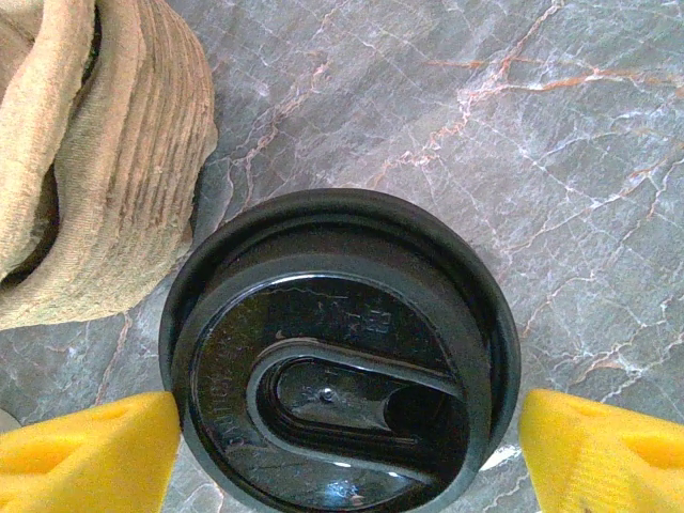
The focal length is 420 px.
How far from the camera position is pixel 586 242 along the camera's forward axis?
0.455ft

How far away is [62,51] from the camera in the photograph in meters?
0.080

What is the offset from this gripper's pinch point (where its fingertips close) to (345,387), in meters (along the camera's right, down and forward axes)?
(-0.001, -0.005, 0.001)

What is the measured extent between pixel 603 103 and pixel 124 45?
144mm

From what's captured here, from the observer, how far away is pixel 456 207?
149 millimetres

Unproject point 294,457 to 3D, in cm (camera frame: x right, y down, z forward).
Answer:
(-1.2, 4.9, 9.9)

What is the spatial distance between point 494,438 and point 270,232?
0.072m

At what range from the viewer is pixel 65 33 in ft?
0.263

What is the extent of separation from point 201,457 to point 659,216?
0.153 meters

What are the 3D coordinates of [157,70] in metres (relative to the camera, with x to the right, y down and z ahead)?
(-0.046, -0.045, 0.101)

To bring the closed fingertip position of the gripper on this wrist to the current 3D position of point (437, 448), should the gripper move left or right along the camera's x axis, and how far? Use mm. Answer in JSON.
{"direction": "right", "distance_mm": 20}

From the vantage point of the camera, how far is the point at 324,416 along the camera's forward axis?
9.8cm

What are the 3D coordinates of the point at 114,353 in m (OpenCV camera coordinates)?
(-0.101, 0.044, 0.181)

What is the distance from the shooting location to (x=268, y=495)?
101mm

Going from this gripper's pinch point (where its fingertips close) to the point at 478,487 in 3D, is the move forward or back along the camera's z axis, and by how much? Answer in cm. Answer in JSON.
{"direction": "forward", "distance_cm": 5.0}

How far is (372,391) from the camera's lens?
0.094 metres

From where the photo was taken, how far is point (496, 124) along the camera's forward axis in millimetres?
147

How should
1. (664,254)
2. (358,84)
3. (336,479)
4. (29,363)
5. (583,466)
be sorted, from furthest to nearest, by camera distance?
(29,363) → (358,84) → (664,254) → (336,479) → (583,466)

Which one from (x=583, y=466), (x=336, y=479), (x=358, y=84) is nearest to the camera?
(x=583, y=466)

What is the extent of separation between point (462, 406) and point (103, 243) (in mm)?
90

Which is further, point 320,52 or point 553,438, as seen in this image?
point 320,52

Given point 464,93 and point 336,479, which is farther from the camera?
point 464,93

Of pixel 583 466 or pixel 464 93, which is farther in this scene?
pixel 464 93

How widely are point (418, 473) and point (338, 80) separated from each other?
5.38 inches

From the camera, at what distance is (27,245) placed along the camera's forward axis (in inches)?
3.40

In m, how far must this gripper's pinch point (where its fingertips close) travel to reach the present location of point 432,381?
0.020

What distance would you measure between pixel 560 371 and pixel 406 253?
0.082m
